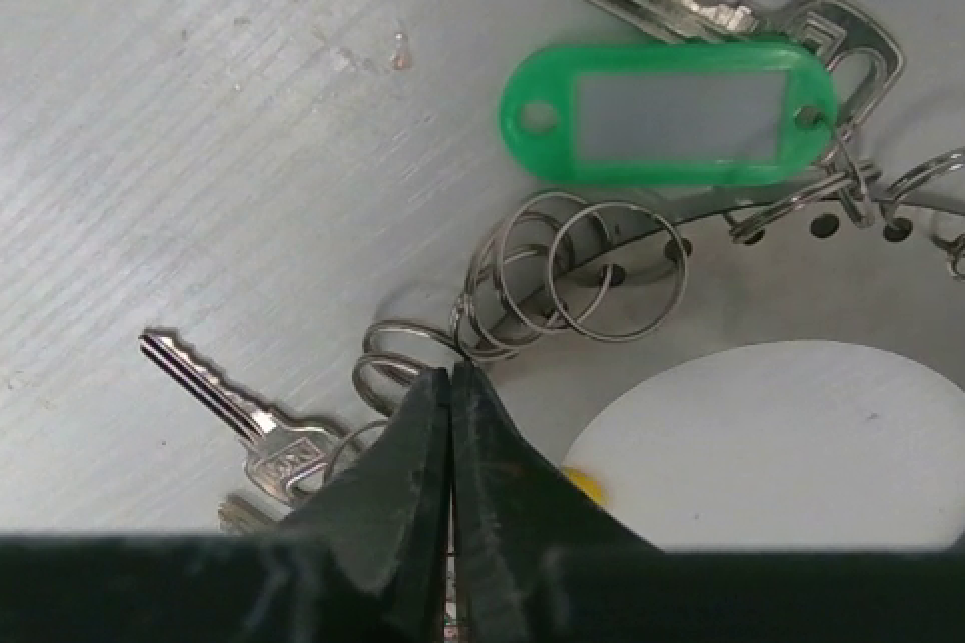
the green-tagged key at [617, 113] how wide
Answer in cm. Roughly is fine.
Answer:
~2 centimetres
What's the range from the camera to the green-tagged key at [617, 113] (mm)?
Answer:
~130 millimetres
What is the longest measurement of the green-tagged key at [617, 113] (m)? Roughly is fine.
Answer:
~0.05 metres
